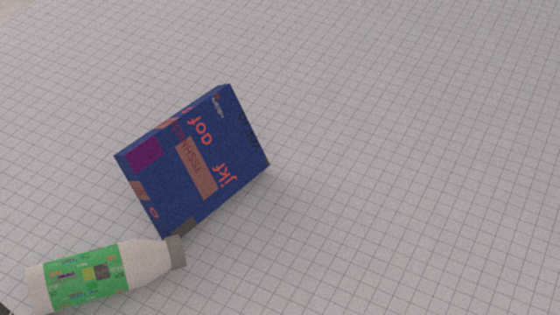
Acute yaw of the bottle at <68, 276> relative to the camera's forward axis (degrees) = 68
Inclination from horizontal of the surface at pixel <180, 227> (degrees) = 56
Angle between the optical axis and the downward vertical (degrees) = 46
